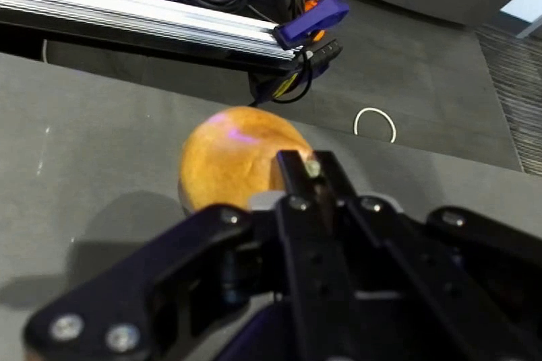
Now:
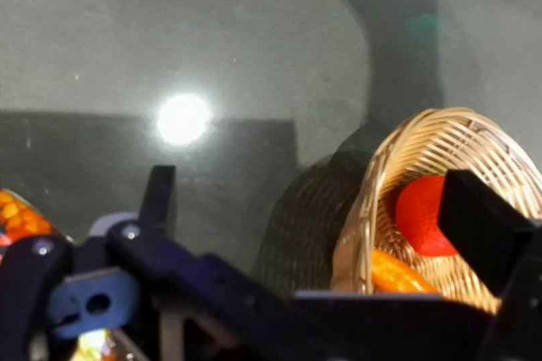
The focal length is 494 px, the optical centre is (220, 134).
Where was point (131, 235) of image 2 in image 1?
on the gripper
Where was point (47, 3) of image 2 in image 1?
out of view
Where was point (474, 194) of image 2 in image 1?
on the gripper
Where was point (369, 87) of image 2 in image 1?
hidden
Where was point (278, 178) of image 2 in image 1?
out of view
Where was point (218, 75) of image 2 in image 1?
hidden
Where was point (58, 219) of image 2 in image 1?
out of view
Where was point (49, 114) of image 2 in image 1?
out of view
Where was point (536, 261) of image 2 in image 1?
on the gripper
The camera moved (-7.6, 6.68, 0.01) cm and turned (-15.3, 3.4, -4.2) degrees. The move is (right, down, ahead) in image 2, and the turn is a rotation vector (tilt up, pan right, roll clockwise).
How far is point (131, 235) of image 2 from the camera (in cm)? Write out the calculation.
In image 1: it moves with the camera, so can't triangulate
Depth by eye ≈ 11.2 cm
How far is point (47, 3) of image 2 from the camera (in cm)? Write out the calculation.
In image 1: out of view, so can't triangulate
Depth by eye ≈ 23.6 cm
